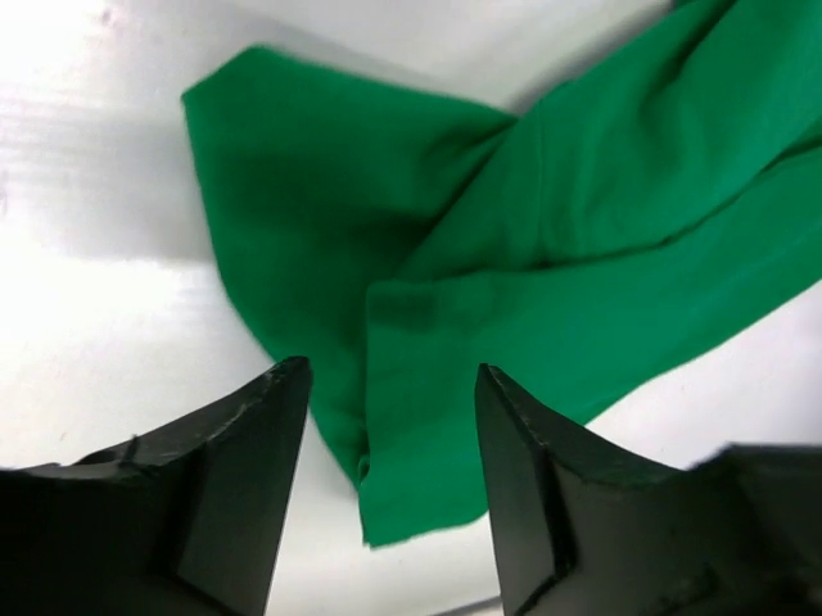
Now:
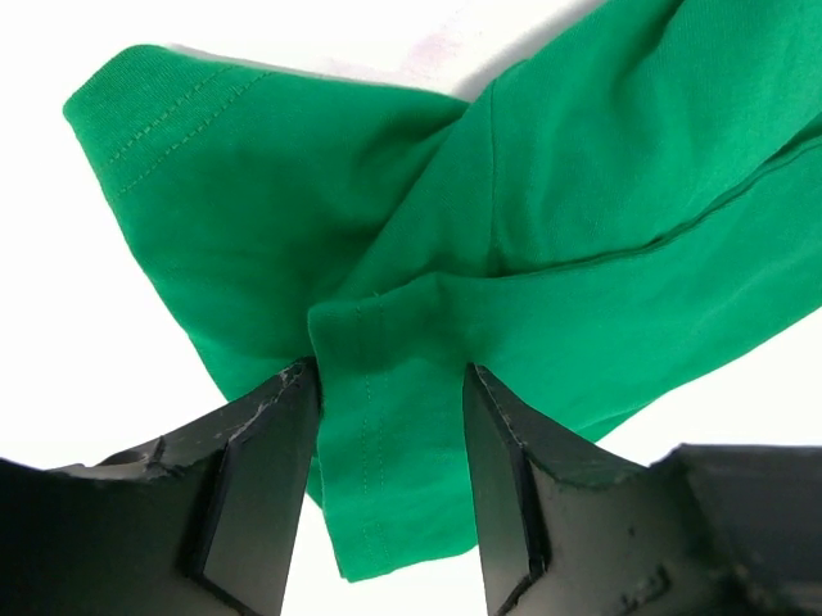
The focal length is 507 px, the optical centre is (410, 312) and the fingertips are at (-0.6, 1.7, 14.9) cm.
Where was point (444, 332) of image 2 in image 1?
[488, 316]
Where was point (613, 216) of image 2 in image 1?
[639, 217]
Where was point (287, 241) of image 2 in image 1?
[352, 227]
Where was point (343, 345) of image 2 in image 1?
[394, 323]
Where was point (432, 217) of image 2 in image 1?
[486, 215]
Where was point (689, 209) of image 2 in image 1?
[695, 214]
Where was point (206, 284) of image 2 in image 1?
[269, 262]
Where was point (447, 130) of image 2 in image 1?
[499, 138]
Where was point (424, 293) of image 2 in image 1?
[475, 282]
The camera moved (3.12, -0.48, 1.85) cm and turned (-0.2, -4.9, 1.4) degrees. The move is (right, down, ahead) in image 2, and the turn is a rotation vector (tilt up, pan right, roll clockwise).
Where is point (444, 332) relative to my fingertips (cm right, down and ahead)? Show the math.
In image 1: (488, 316)
Lens distortion: small
Without the rotation = (488, 316) rotated by (0.2, 4.9, -1.4) degrees = (533, 312)
Shift in x = 533 - 444 = 89 px
Pixels from centre = 533 - 410 = 123 px
Depth = (focal length * move right - pixels from centre * move ahead) / shift = (507 * 3.12 - 123 * 1.85) / 89 = (1581.84 - 227.55) / 89 = 1354.29 / 89 = 15.2 cm
Right of the camera = (x - centre x) * depth / focal length = (444 - 410) * 15.2 / 507 = 1.0 cm
Down from the camera = (y - centre y) * depth / focal length = (332 - 312) * 15.2 / 507 = 0.6 cm
From the fingertips = (right, down, depth) - fingertips = (1.0, 0.6, 15.2) - (-0.6, 1.7, 14.9) = (1.6, -1.1, 0.3) cm
Between the fingers? maybe
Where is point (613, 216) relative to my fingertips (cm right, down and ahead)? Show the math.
In image 1: (639, 217)
Lens distortion: small
Without the rotation = (639, 217) rotated by (0.2, 4.9, -1.4) degrees = (691, 205)
Shift in x = 691 - 613 = 78 px
Pixels from centre = 691 - 410 = 281 px
Depth = (focal length * move right - pixels from centre * move ahead) / shift = (507 * 3.12 - 281 * 1.85) / 78 = (1581.84 - 519.85) / 78 = 1061.99 / 78 = 13.6 cm
Right of the camera = (x - centre x) * depth / focal length = (613 - 410) * 13.6 / 507 = 5.4 cm
Down from the camera = (y - centre y) * depth / focal length = (216 - 312) * 13.6 / 507 = -2.6 cm
From the fingertips = (right, down, depth) - fingertips = (5.4, -2.6, 13.6) - (-0.6, 1.7, 14.9) = (6.0, -4.3, -1.3) cm
Between the fingers? no
